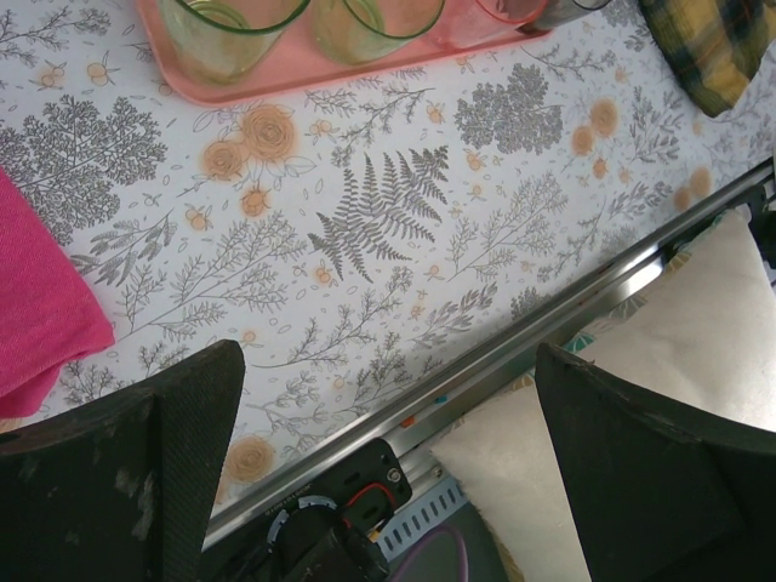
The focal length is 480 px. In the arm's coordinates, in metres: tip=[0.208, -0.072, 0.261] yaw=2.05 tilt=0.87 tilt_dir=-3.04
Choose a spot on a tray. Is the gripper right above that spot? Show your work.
Tray: at (295, 66)
Where the gripper would land: (265, 292)
Error right in the picture ≈ 0.026 m
Error up in the picture ≈ 0.180 m
Picture right, in the arm's axes = (cos(yaw), sin(yaw)) = (cos(2.05), sin(2.05)) = (-0.461, 0.887)
Picture up, in the arm's axes = (-sin(yaw), cos(yaw)) = (-0.887, -0.461)
Move = error right × picture right + error up × picture up = 0.026 × (-0.461, 0.887) + 0.180 × (-0.887, -0.461) = (-0.172, -0.060) m
Target = tip + move = (0.208, -0.072) + (-0.172, -0.060) = (0.036, -0.132) m
Distance to move = √((-0.172)² + (-0.060)²) = 0.182 m
Lined up (within 0.02 m)? 0.182 ≥ 0.02, so no
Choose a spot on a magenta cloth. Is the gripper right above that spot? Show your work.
Magenta cloth: at (55, 324)
Where the gripper would land: (265, 292)
Error right in the picture ≈ -0.140 m
Error up in the picture ≈ -0.014 m
Picture right, in the arm's axes = (cos(yaw), sin(yaw)) = (cos(2.05), sin(2.05)) = (-0.461, 0.887)
Picture up, in the arm's axes = (-sin(yaw), cos(yaw)) = (-0.887, -0.461)
Move = error right × picture right + error up × picture up = -0.140 × (-0.461, 0.887) + (-0.014) × (-0.887, -0.461) = (0.077, -0.118) m
Target = tip + move = (0.208, -0.072) + (0.077, -0.118) = (0.285, -0.190) m
Distance to move = √(0.077² + (-0.118)²) = 0.141 m
Lined up (within 0.02 m)? 0.141 ≥ 0.02, so no
